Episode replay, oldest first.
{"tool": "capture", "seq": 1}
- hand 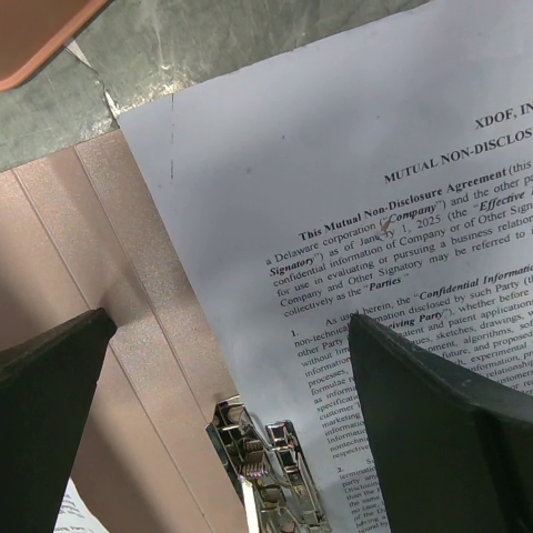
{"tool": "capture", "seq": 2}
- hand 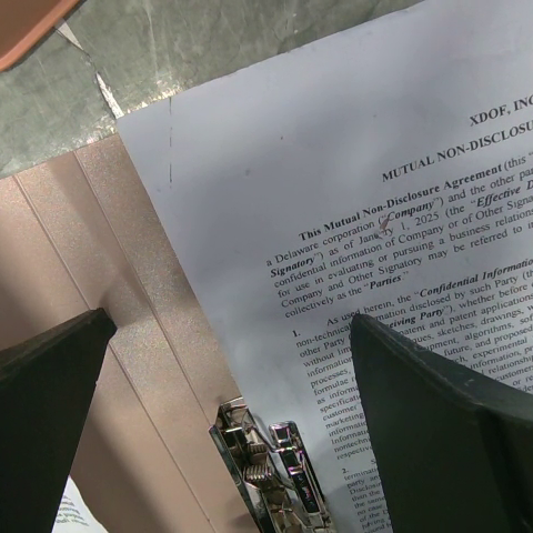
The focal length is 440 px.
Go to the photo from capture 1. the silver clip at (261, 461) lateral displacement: Right 1.4cm.
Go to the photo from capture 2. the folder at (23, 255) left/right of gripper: Left.
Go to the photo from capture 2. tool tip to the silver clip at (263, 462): 6.5cm.
